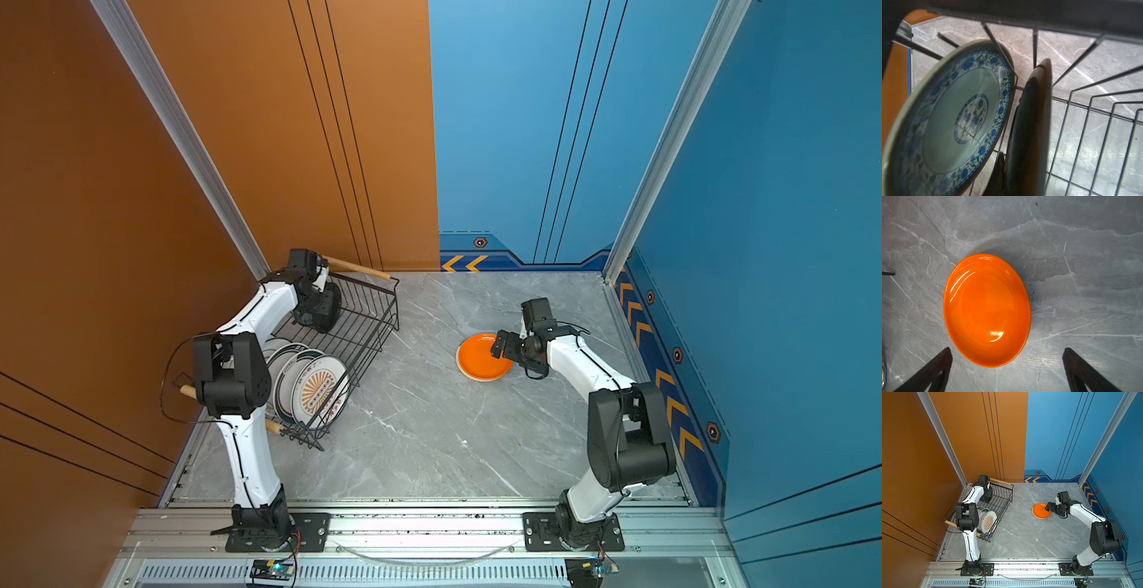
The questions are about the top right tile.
Along the viewing direction, how far away is the teal-patterned plate at 959,110?
9.5 centimeters
Guess how far the surface at 1021,62 is from the lens.
19.5 centimeters
Give me the depth of the surface at 908,82.
28.8 centimeters
What's the distance from my viewpoint to the surface at 992,59?
10.4 centimeters
In this image, is the surface at 1060,160 over 34 centimeters away from the camera?
no
Camera distance of the surface at 1050,56?
18.6 centimeters
How far does the camera sit from the surface at 1120,189?
16.1 centimeters
